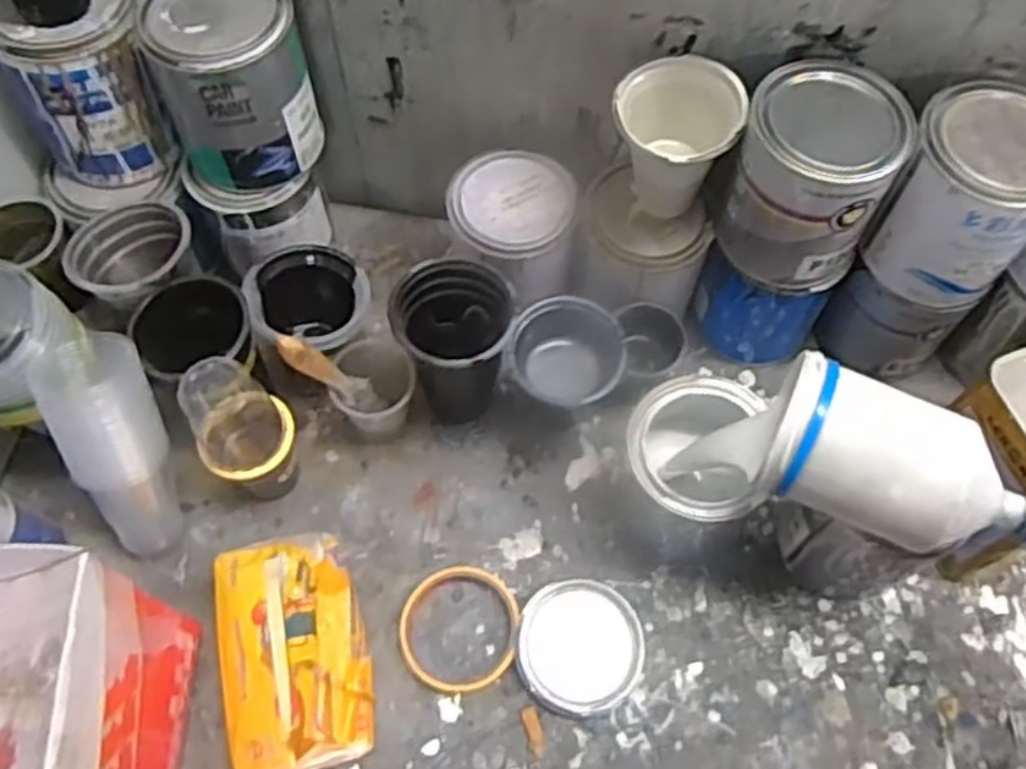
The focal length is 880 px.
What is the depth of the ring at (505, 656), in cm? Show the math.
Opposite edges: (458, 564), (458, 697)
Actual span: about 10.1 cm
Span in the image = 697 - 564 = 133 px
Distance = focal length * actual span / span in the image = 880 * 10.1 / 133 = 66.8 cm
